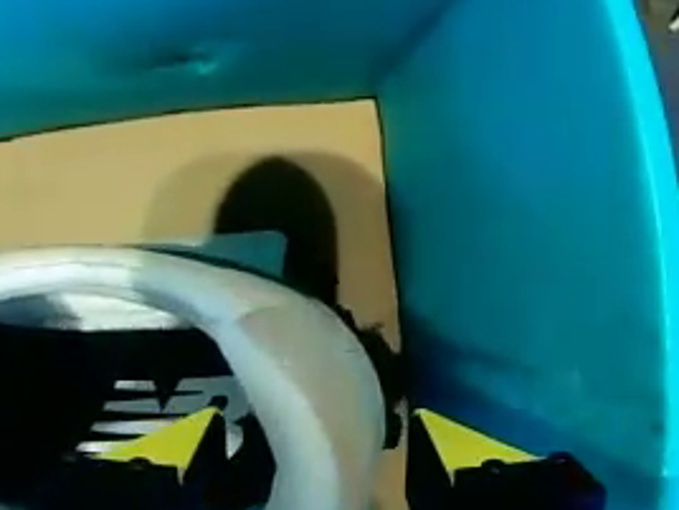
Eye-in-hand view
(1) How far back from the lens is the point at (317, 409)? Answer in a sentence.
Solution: From where the picture was taken, the point at (317, 409) is about 0.084 meters away.
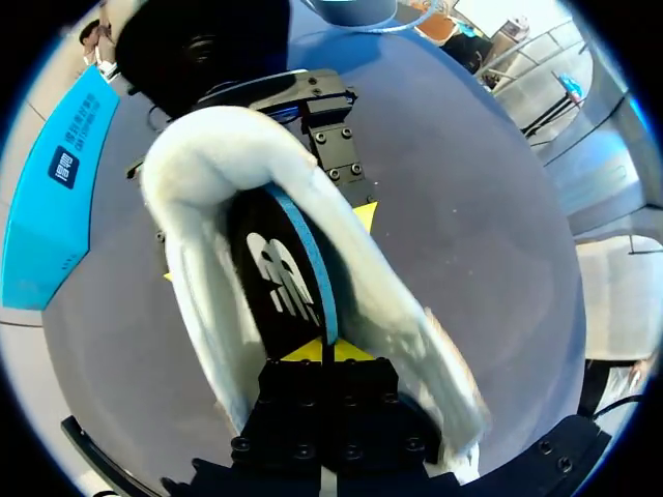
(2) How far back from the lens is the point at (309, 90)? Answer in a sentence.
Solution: From where the picture was taken, the point at (309, 90) is about 0.083 meters away.
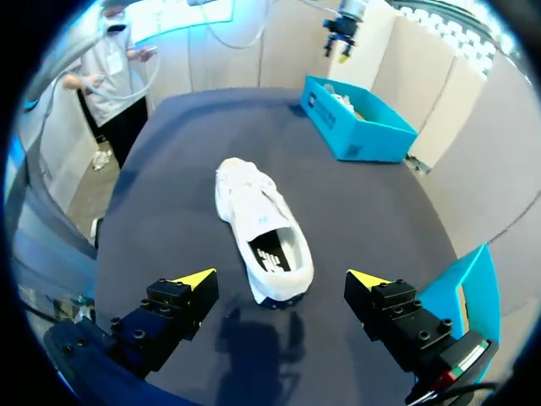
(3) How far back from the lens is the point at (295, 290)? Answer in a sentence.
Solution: From where the picture was taken, the point at (295, 290) is about 0.188 meters away.
